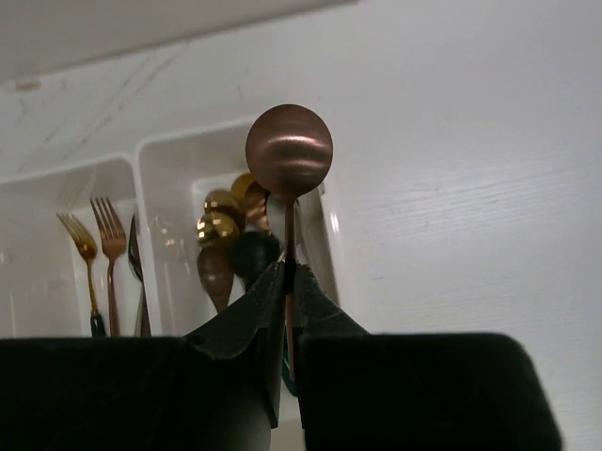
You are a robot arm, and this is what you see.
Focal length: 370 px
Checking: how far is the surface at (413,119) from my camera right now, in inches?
approximately 13.7 inches
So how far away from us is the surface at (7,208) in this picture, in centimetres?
approximately 31.4 centimetres
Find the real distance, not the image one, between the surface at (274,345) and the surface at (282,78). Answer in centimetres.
approximately 32.4 centimetres
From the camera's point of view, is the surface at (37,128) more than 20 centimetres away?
yes
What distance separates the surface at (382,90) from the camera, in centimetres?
approximately 35.3 centimetres
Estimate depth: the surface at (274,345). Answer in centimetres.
approximately 9.7 centimetres
